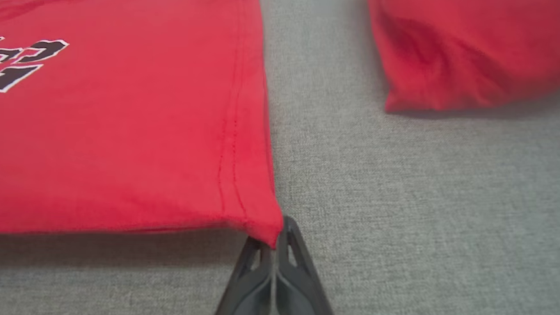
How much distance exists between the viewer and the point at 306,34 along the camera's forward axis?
226 mm

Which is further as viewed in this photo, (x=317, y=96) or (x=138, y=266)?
(x=317, y=96)

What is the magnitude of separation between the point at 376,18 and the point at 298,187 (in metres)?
0.112

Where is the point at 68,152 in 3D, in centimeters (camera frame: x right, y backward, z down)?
(-9.3, -13.7, -0.3)

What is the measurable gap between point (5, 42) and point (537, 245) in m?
0.347

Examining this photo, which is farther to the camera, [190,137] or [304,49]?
[304,49]

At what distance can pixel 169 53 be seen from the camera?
20.2 centimetres

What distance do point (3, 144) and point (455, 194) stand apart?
0.664 ft

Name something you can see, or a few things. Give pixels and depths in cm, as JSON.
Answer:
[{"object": "garment", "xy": [261, 226], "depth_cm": 9.1}]

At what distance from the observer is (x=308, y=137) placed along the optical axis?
6.25 inches

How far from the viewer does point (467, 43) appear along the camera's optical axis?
14.5cm

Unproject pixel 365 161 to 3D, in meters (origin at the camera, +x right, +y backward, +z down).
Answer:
(0.039, -0.146, 0.002)

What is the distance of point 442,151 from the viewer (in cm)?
14.7

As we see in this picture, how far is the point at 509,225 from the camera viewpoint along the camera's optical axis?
0.399 feet

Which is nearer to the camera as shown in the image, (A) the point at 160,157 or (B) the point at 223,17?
(A) the point at 160,157

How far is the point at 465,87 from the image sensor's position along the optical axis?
0.148m

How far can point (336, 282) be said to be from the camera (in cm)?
11.1

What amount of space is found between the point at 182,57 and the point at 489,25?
0.522 ft
